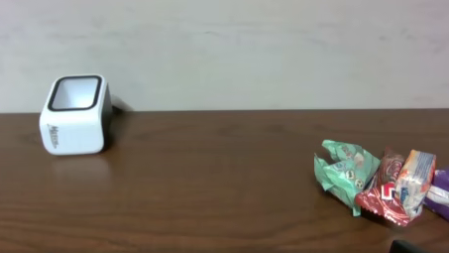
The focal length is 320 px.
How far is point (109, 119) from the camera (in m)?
0.535
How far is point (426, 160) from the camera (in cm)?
35.9
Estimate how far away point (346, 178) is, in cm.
35.4
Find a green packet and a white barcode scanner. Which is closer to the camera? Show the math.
Green packet: at (343, 177), depth ≈ 35.5 cm
White barcode scanner: at (74, 121), depth ≈ 44.8 cm
Compare the depths: 35.5 < 44.8
Closer: green packet
